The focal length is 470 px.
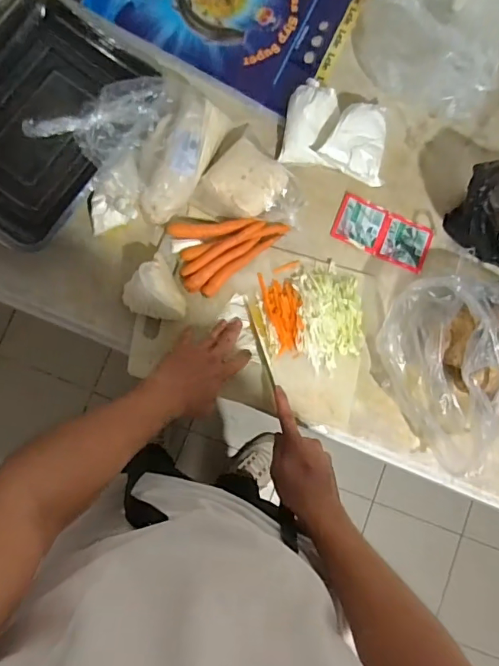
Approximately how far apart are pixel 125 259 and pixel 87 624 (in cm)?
53.5

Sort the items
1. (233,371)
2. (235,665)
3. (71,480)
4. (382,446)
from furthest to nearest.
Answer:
(382,446) → (233,371) → (71,480) → (235,665)

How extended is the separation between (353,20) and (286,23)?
0.349 ft

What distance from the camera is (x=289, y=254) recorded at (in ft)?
2.34

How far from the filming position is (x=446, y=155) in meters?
0.77

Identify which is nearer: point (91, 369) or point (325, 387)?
point (325, 387)

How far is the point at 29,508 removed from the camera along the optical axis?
0.34 m

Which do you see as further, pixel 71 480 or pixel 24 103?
pixel 24 103

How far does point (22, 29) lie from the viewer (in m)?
0.67

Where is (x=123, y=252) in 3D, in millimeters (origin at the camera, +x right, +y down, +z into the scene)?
(-187, -119, 698)

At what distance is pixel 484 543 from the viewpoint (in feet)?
4.62

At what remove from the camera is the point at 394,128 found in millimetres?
764

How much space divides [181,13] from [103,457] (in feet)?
2.23

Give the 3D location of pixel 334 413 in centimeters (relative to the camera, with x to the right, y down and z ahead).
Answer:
(12.6, 11.9, 69.8)

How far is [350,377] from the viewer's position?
0.70 m

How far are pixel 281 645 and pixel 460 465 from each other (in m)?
0.43

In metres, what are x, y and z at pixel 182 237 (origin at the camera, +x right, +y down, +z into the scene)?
(-0.099, -0.141, 0.696)

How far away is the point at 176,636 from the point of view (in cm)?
25.1

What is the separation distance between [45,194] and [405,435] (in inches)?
25.26

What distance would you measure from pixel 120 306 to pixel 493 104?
0.71m

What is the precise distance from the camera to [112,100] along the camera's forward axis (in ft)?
2.06

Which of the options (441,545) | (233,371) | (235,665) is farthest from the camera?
(441,545)

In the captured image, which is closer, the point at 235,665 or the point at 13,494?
the point at 235,665
